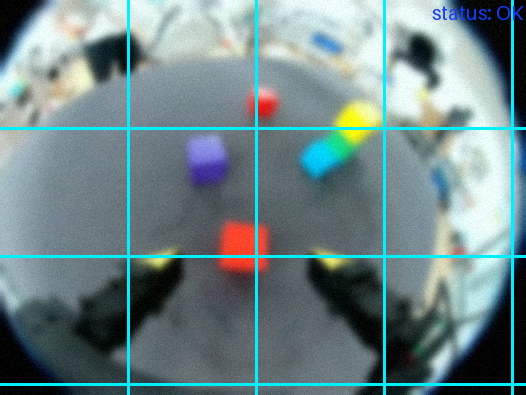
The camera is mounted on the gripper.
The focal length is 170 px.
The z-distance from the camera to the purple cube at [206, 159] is 13.2 centimetres.
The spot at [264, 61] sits 34.8 centimetres from the camera.
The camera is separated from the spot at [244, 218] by 14.7 centimetres.
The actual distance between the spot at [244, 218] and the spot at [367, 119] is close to 15.1 centimetres.
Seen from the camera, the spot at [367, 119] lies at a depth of 13.1 centimetres.
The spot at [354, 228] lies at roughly 16.8 centimetres from the camera.
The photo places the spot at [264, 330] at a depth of 10.4 centimetres.
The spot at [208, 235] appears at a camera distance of 13.2 centimetres.
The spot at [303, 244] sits 14.7 centimetres from the camera.
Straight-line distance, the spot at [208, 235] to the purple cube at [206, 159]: 6.0 centimetres.
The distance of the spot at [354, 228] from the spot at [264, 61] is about 42.2 centimetres.
